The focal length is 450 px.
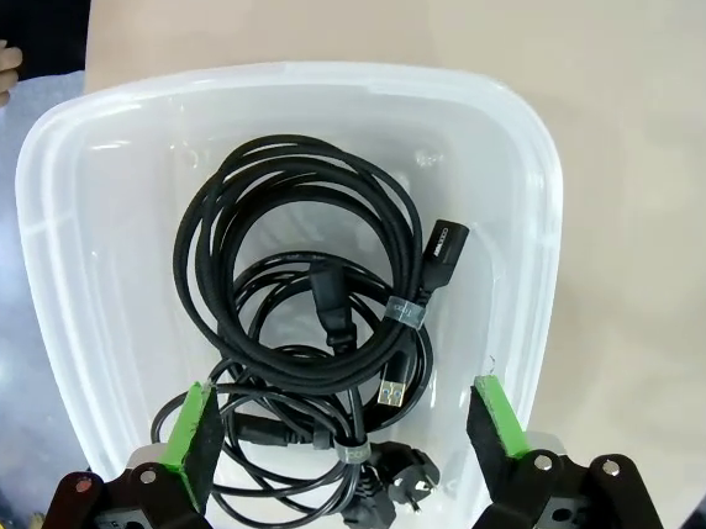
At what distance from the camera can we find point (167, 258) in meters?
0.26

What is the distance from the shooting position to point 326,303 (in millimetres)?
220

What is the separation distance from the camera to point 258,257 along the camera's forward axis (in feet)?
0.88

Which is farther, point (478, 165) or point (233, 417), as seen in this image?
point (233, 417)

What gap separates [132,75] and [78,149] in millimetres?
111

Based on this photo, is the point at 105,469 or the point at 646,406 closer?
the point at 105,469

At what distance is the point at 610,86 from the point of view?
218 millimetres

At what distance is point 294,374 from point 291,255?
0.215 feet

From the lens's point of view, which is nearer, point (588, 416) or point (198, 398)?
point (198, 398)

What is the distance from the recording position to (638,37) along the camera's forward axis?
0.670 ft

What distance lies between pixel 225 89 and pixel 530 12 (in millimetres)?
179

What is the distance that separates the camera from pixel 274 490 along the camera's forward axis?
0.891 ft

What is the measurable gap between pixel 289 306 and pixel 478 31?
0.645ft

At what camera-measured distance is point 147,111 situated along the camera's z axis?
0.487ft

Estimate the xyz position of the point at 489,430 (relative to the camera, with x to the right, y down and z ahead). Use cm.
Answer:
(3.8, 4.6, 11.4)

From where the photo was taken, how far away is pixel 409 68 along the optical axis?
0.13 meters

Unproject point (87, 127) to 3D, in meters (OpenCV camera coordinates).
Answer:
(-0.104, -0.054, 0.148)

